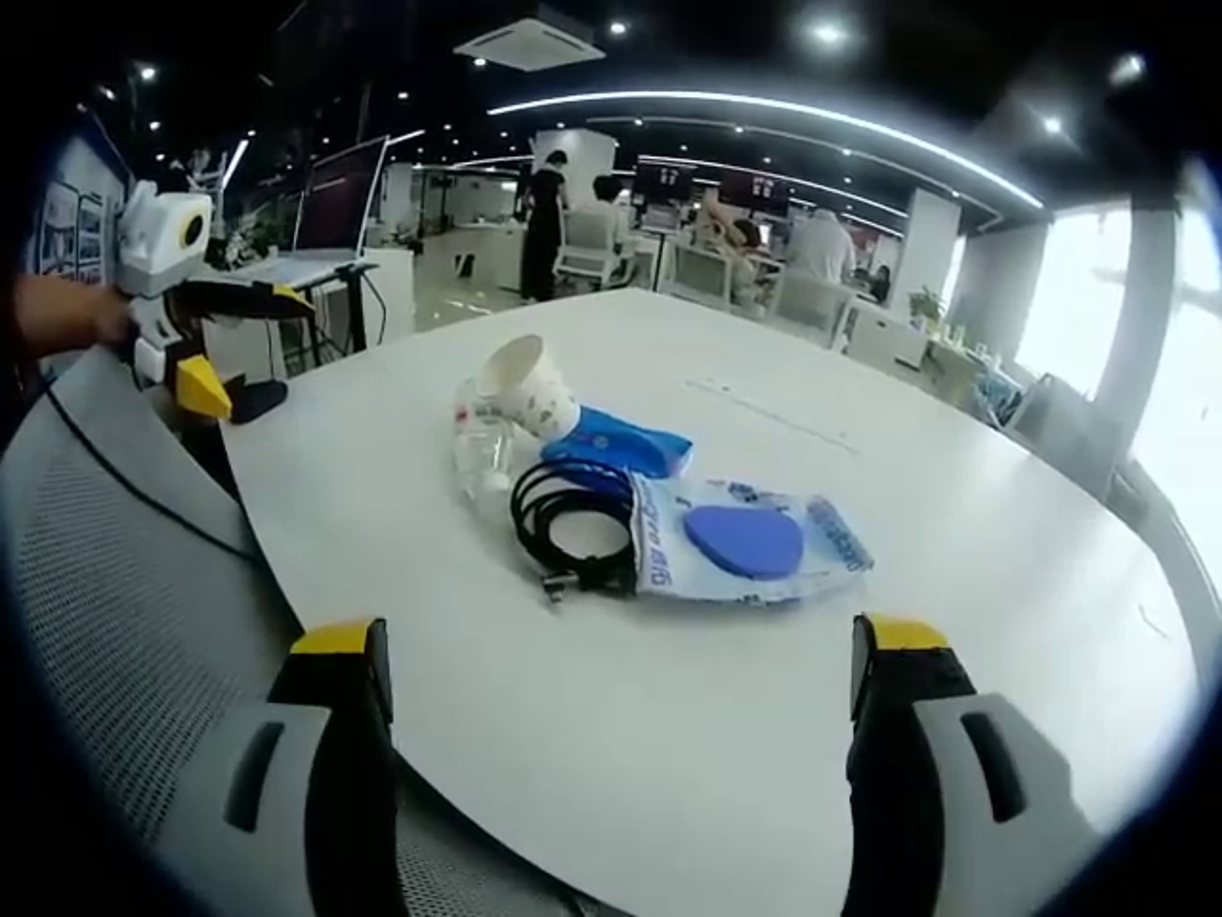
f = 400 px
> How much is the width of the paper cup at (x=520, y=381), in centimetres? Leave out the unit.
5.8
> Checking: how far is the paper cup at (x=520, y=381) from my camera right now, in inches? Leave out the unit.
12.3
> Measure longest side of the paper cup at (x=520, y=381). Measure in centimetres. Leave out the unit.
9.6
